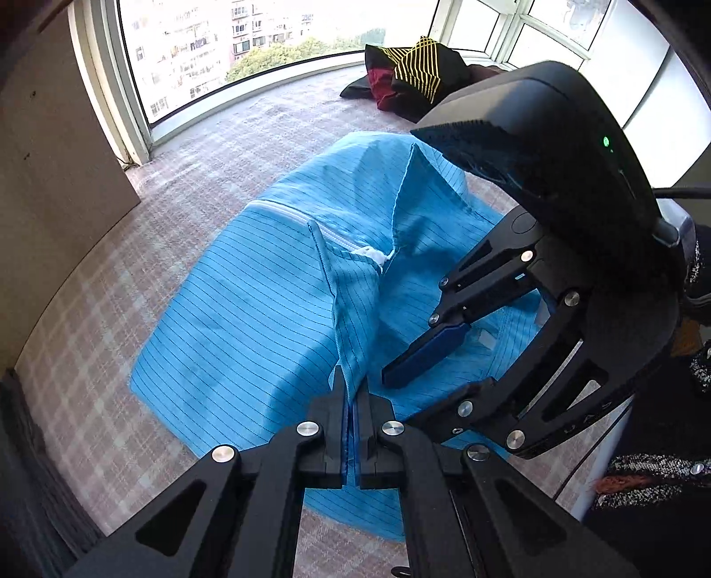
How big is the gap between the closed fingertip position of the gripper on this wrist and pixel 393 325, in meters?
0.06

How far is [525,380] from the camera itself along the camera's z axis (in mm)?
80

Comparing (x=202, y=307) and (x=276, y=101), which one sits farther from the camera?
(x=276, y=101)

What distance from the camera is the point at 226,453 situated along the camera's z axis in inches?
2.57

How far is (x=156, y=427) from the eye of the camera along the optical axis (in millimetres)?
159

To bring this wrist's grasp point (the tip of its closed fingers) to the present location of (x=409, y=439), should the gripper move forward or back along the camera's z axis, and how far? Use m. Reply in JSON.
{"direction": "back", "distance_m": 0.056}

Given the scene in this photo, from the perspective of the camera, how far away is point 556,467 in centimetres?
17.6

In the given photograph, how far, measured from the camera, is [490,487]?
0.05m

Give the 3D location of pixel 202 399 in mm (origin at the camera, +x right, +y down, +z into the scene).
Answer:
(-94, 64, 146)

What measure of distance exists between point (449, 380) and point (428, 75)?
403mm

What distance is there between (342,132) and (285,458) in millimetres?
367

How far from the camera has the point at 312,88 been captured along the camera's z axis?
37.4 cm

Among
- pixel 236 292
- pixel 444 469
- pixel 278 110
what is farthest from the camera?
pixel 278 110

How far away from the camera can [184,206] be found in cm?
24.5

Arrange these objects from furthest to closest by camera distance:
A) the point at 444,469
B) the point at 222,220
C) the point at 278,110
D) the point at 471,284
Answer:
the point at 278,110, the point at 222,220, the point at 471,284, the point at 444,469

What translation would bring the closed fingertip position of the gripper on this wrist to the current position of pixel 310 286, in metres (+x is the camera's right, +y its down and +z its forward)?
(-0.026, -0.042, 0.045)

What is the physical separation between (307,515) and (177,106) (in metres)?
0.54

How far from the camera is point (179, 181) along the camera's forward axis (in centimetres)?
25.9

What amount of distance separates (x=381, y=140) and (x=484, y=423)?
23.8 centimetres

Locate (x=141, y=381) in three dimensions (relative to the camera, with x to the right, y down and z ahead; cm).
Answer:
(-15.7, 6.3, 15.5)

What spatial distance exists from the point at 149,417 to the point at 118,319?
0.10 m

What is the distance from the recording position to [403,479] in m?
0.06

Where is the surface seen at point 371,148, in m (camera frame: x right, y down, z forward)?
(0.019, -0.135, 0.220)

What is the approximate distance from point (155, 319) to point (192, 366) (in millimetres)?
82

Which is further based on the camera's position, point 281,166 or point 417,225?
point 281,166

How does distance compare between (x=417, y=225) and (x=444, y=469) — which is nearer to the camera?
(x=444, y=469)

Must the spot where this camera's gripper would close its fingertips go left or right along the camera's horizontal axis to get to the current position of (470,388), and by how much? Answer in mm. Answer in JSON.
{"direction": "right", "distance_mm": 51}
